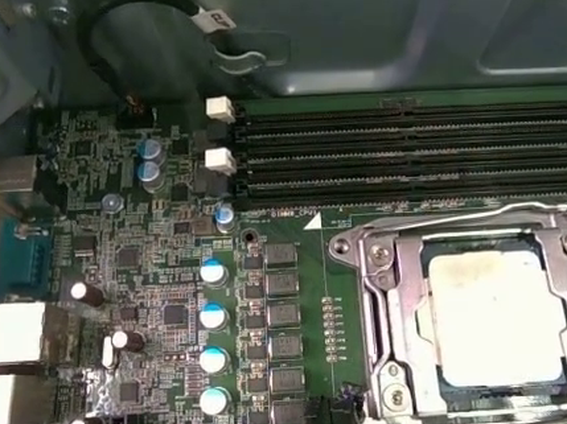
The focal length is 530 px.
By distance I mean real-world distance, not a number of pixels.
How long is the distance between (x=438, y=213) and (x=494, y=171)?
2.9 centimetres

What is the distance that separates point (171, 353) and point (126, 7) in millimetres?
111

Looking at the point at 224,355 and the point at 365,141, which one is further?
the point at 365,141

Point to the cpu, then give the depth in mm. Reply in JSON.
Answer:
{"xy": [497, 308], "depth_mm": 171}

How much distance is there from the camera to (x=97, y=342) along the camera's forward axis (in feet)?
0.584

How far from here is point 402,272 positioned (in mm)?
178

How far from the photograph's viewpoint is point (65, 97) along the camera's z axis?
0.201m

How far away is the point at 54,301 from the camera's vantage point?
0.598ft

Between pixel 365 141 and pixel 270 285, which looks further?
pixel 365 141

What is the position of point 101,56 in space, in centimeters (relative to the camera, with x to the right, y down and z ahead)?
(-6.0, -5.1, 17.2)

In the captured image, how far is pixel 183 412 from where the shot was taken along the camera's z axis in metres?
0.170

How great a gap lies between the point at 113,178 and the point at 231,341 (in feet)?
0.249

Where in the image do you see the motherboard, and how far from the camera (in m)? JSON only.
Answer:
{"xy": [143, 287], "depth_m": 0.184}

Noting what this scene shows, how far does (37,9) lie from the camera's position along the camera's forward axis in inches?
6.02

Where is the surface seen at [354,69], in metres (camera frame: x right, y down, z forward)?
(0.028, -0.055, 0.201)

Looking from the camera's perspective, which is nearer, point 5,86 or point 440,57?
point 5,86

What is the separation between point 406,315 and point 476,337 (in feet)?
0.077

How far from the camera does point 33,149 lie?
201mm

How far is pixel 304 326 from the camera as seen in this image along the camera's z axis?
17.9 centimetres
